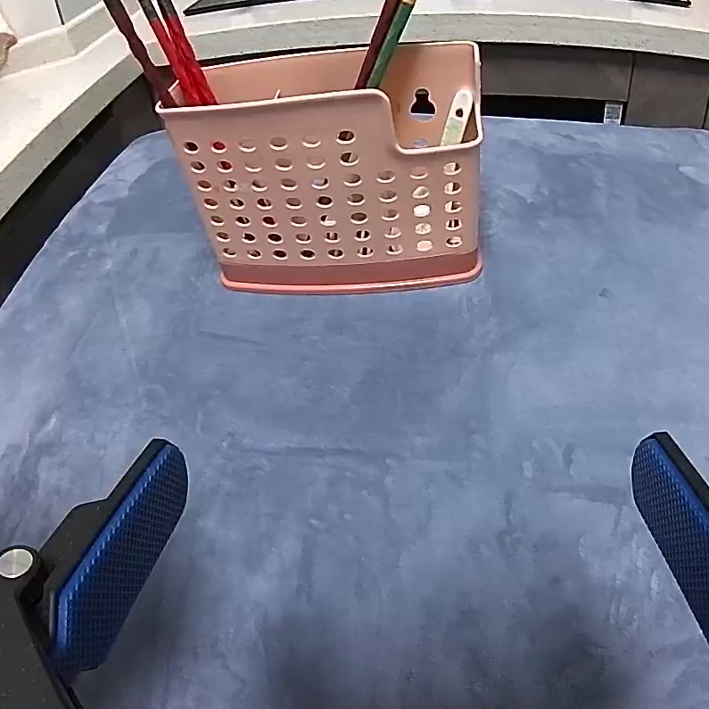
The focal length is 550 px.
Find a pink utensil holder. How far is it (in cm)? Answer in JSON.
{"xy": [320, 184], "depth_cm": 31.2}
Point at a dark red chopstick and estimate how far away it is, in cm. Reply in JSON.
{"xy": [112, 3], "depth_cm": 24.4}
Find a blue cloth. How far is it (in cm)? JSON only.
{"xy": [409, 622], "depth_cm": 22.4}
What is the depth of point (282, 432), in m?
0.300
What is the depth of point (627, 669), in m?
0.195
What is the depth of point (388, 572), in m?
0.242
